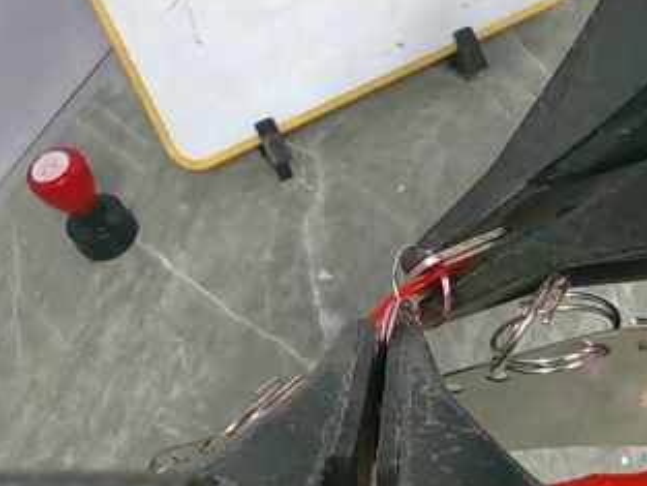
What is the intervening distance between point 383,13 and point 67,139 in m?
0.26

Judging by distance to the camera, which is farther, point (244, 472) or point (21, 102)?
point (21, 102)

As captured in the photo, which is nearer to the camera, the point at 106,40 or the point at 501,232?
the point at 501,232

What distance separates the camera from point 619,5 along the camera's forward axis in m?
0.12

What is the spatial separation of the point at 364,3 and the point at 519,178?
1.401 ft

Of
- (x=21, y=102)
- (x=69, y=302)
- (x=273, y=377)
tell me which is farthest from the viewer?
(x=21, y=102)

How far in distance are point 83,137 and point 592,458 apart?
1.403 feet

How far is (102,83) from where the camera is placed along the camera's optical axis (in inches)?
25.73

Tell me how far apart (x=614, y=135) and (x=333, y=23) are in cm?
43.6

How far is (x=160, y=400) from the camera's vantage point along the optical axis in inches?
18.87

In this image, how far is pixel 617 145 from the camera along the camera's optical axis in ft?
0.43

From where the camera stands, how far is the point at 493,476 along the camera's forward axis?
3.13 inches

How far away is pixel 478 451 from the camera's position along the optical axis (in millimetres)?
86

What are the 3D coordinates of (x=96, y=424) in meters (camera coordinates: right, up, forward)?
(-0.129, -0.104, 0.481)

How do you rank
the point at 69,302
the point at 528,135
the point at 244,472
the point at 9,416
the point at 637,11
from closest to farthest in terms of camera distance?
the point at 244,472
the point at 637,11
the point at 528,135
the point at 9,416
the point at 69,302

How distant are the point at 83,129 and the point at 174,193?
11.0 cm

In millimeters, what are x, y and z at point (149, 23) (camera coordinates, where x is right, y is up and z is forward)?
(-112, 143, 544)

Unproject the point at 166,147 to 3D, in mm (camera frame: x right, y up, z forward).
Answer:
(-100, 61, 538)

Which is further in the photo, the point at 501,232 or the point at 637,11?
the point at 501,232

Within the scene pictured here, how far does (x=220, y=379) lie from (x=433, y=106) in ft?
0.76

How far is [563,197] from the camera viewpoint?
0.480 ft

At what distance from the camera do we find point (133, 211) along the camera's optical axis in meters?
0.57

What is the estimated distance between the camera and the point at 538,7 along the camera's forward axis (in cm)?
54.6
